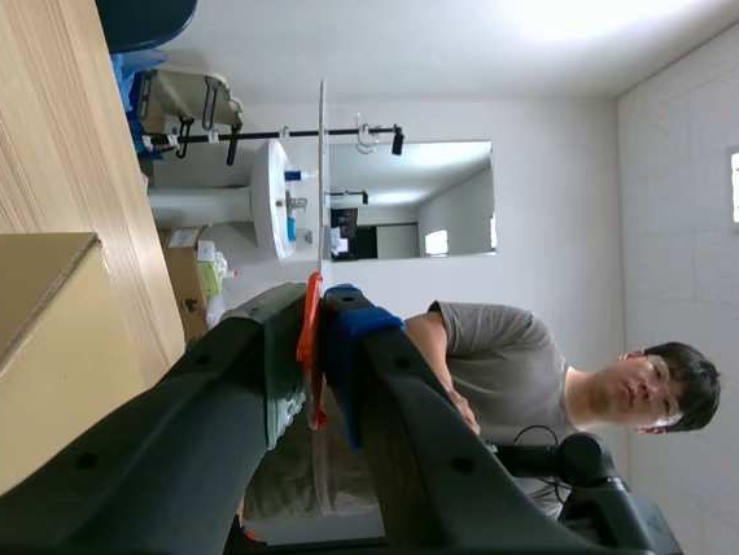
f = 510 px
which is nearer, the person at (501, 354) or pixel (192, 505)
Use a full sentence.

Out of the person at (501, 354) and pixel (192, 505), closest to the camera is pixel (192, 505).

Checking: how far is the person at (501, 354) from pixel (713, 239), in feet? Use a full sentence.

A string stretched from the person at (501, 354) to pixel (713, 239) would measure 4.8 feet.

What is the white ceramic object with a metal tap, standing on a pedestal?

It is a sink.

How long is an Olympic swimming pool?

50 metres

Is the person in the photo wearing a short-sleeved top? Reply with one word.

Yes

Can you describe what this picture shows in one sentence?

In a sideways view of a room, a black gripper holds a thin tool with a red handle, with a man, a wooden surface and a washroom fixture area in the background.

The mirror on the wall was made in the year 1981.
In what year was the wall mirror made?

1981

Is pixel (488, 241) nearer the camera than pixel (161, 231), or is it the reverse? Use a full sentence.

In this photo, of pixel (488, 241) and pixel (161, 231), the one closer to the camera is pixel (161, 231).

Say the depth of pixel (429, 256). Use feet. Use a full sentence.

The z-distance from the camera to pixel (429, 256) is 8.4 feet.

